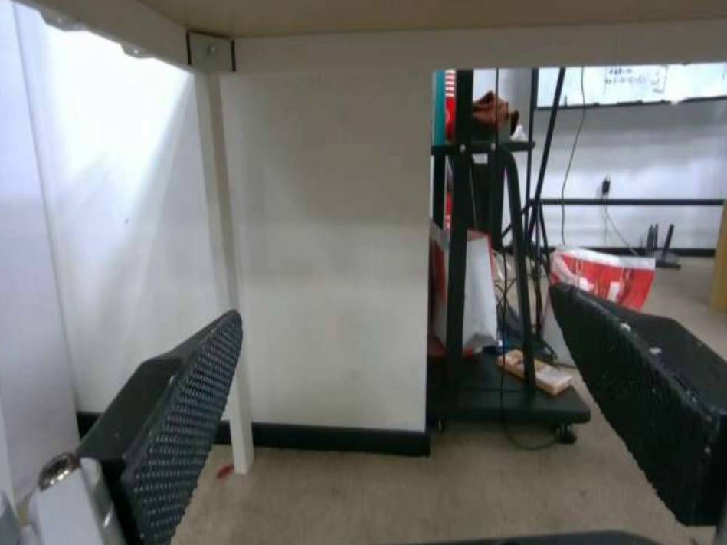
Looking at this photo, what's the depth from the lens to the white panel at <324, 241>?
32.9 inches
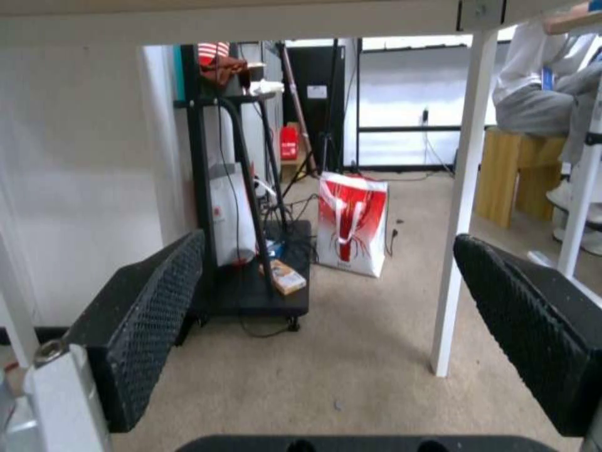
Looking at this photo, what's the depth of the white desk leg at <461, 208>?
27.4 inches
